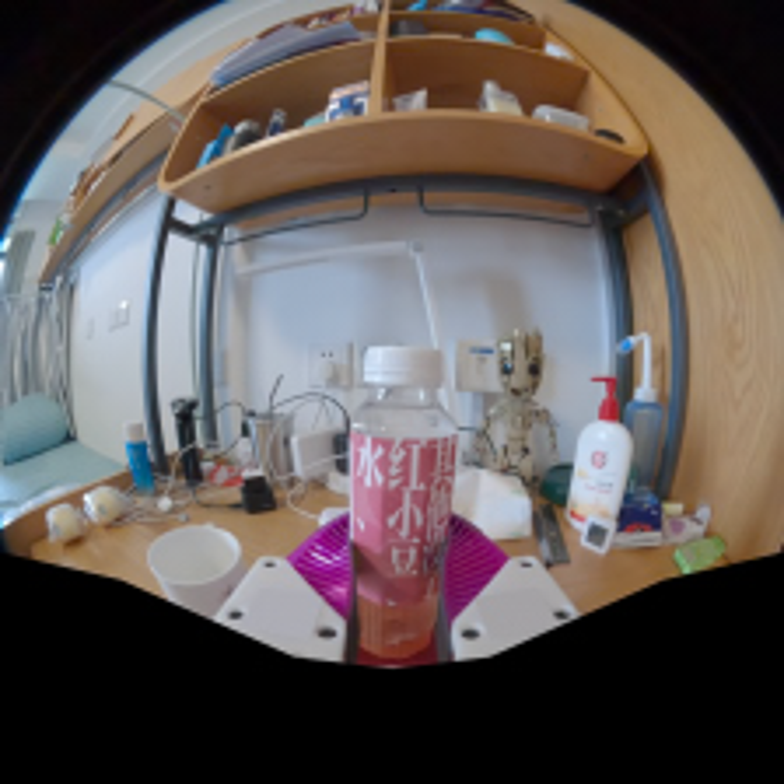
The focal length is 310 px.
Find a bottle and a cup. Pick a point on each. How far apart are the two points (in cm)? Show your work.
Bottle: pixel (404, 446), depth ≈ 10.4 cm
Cup: pixel (197, 568), depth ≈ 17.0 cm
Offset in the image plane ≈ 19.8 cm
Depth offset = 17.0 − 10.4 = 6.6 cm
Distance = √(offset in the image plane² + depth offset²) = √(19.8² + 6.6²) = 20.9 cm
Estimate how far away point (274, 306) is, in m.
0.559
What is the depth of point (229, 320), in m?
0.580
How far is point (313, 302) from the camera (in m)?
0.547
